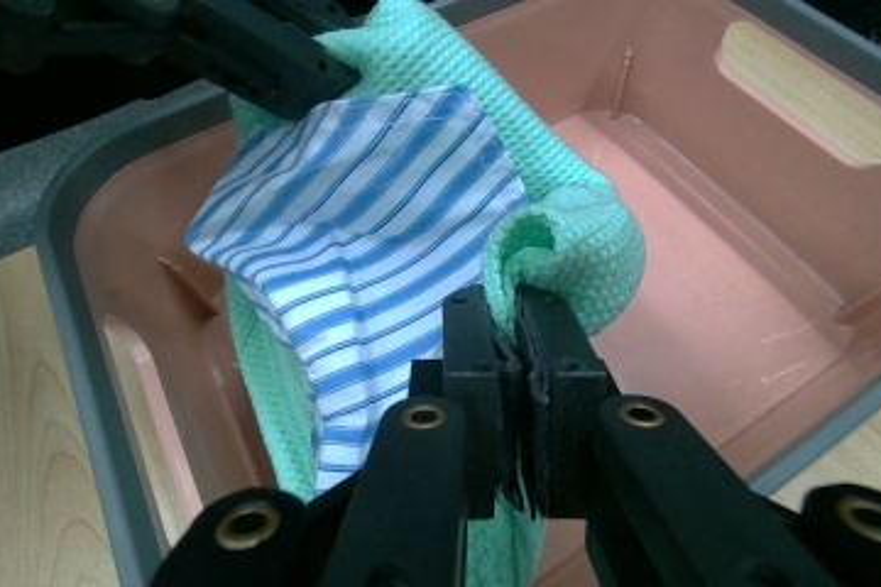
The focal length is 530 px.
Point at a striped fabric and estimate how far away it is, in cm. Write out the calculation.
Location: (358, 201)
Endpoints: (271, 322), (522, 190)
Size in pixels = sqrt((522 - 271)^2 + (322 - 190)^2) = 284 px
Actual size ≈ 7.1 cm
Depth = focal length * actual size / size in pixels = 530 * 7.1 / 284 = 13.2 cm
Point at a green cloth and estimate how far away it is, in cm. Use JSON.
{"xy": [566, 245], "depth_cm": 10.7}
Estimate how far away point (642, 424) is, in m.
0.068
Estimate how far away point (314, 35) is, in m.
0.129
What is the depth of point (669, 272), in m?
0.242
